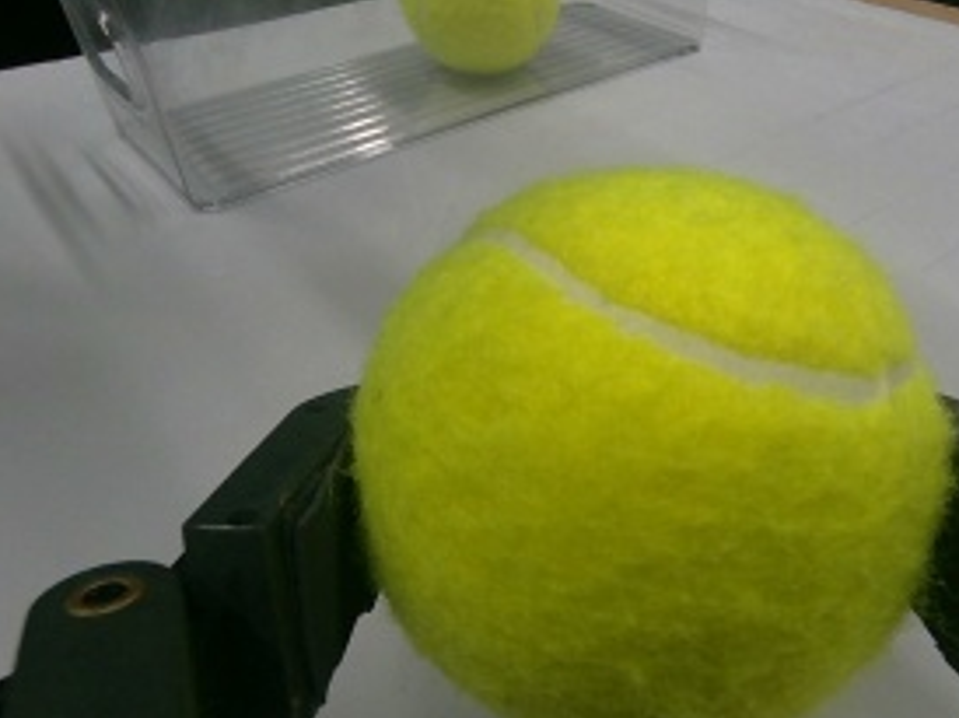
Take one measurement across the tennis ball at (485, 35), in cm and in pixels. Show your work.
Physical size: about 5.9 cm
Edges: (414, 35), (551, 35)
Size in the image = 551 - 414 = 137 px
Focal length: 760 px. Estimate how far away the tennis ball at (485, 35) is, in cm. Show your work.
Distance from the camera = focal length * physical size / size in the image = 760 * 5.9 / 137 = 32.7 cm
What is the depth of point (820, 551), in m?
0.07
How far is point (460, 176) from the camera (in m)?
0.27
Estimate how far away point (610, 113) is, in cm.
30.8
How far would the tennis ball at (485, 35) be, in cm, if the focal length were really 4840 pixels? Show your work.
Distance from the camera = focal length * physical size / size in the image = 4840 * 5.9 / 137 = 208.4 cm
